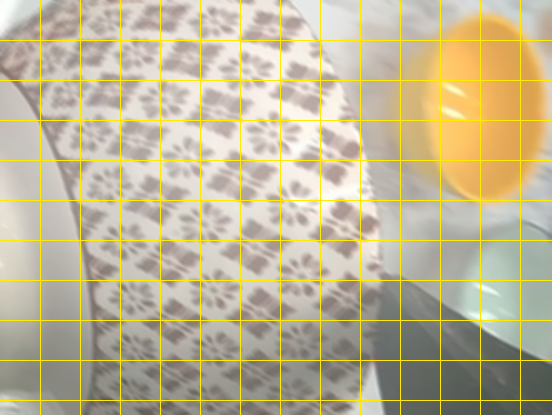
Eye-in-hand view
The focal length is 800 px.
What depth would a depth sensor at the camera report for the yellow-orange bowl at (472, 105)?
52.8 centimeters
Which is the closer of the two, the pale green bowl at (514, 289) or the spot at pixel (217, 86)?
the spot at pixel (217, 86)
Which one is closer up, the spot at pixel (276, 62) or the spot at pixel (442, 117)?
the spot at pixel (276, 62)
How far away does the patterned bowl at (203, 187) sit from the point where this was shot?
12.2 centimeters
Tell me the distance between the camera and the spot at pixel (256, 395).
13.6 centimeters
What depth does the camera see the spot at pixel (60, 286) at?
12.6 centimeters
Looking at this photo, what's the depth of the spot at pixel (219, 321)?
12.6 centimeters
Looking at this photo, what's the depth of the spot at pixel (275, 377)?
13.4 centimeters
